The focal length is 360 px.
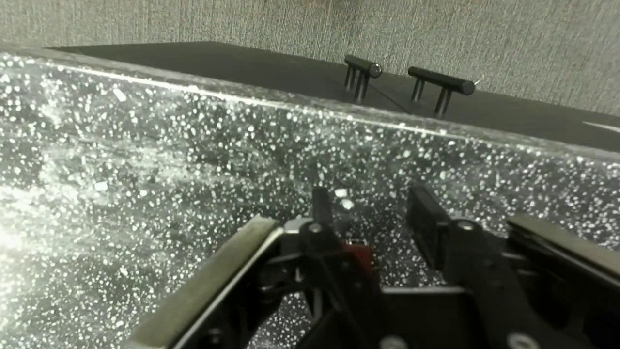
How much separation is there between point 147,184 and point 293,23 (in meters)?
0.85

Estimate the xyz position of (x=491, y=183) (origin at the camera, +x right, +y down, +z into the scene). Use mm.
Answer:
(85, 4, 168)

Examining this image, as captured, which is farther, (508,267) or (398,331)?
(508,267)

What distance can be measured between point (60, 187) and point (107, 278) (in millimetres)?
55

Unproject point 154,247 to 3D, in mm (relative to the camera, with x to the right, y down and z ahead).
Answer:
(-83, 38, 189)

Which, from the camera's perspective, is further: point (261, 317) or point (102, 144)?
point (102, 144)

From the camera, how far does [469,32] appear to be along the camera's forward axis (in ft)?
3.09

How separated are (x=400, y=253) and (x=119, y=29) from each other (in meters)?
0.99

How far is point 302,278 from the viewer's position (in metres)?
0.09

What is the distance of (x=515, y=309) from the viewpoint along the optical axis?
0.08 meters

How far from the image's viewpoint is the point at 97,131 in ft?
0.55

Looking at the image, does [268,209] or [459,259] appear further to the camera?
[268,209]

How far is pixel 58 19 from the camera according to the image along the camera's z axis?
90.1cm

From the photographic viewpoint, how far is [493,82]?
98.5 centimetres

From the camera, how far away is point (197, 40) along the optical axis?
0.93 metres

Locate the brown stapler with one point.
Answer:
(362, 254)

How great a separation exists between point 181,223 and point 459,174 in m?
0.14

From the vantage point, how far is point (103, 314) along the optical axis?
0.668 feet
